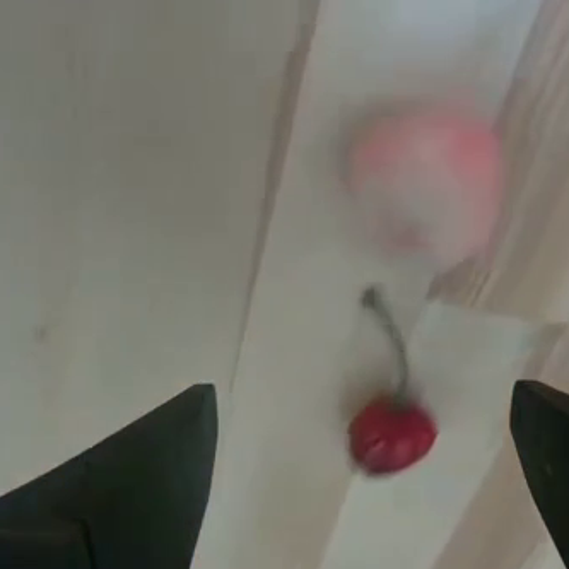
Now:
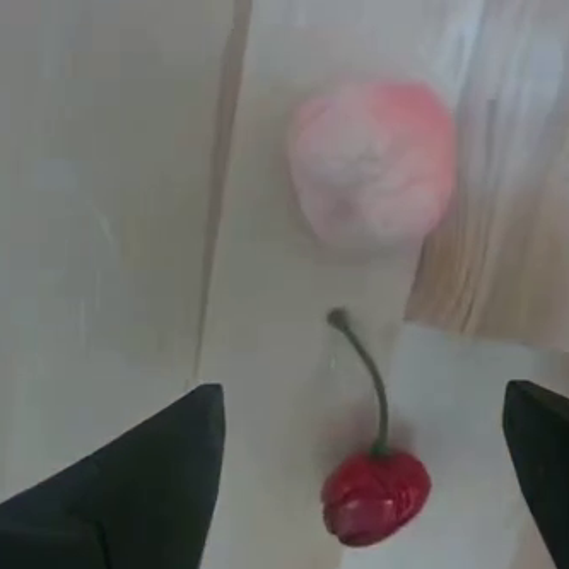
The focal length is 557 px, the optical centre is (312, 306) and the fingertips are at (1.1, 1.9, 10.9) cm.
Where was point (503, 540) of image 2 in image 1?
[484, 459]
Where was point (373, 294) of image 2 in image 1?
[403, 281]
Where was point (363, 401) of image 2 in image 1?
[386, 359]
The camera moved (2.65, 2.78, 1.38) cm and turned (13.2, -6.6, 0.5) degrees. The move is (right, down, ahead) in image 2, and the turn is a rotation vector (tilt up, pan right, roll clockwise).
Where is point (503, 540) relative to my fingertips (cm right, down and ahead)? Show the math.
Same point in image 1: (484, 459)
Lens distortion: small
Corrected for the turn = (484, 459) rotated by (-13.2, 6.6, -0.5) degrees = (581, 619)
Parallax in y = 619 − 540 = 79 px
Pixels from centre = 619 − 306 = 313 px
Depth = (focal length × move down − pixels from centre × move ahead) / parallax = (557 × 2.78 − 313 × 1.38) / 79 = (1548.46 − 431.94) / 79 = 1116.52 / 79 = 14.1 cm
Right of the camera = (x − centre x) × depth / focal length = (503 − 312) × 14.1 / 557 = 4.8 cm
Down from the camera = (y − centre y) × depth / focal length = (540 − 306) × 14.1 / 557 = 5.9 cm
From the fingertips = (right, down, depth) − fingertips = (4.8, 5.9, 14.1) − (1.1, 1.9, 10.9) = (3.7, 4.0, 3.2) cm
Between the fingers? no
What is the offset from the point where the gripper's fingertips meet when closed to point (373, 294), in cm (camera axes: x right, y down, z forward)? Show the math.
Same point in image 1: (403, 281)
Lens distortion: small
Corrected for the turn = (403, 281) rotated by (-13.2, 6.6, -0.5) degrees = (473, 411)
Parallax in y = 411 − 294 = 117 px
Pixels from centre = 411 − 306 = 105 px
Depth = (focal length × move down − pixels from centre × move ahead) / parallax = (557 × 2.78 − 105 × 1.38) / 117 = (1548.46 − 144.9) / 117 = 1403.56 / 117 = 12.0 cm
Right of the camera = (x − centre x) × depth / focal length = (373 − 312) × 12.0 / 557 = 1.3 cm
Down from the camera = (y − centre y) × depth / focal length = (294 − 306) × 12.0 / 557 = -0.3 cm
From the fingertips = (right, down, depth) − fingertips = (1.3, -0.3, 12.0) − (1.1, 1.9, 10.9) = (0.2, -2.2, 1.1) cm
Between the fingers? no
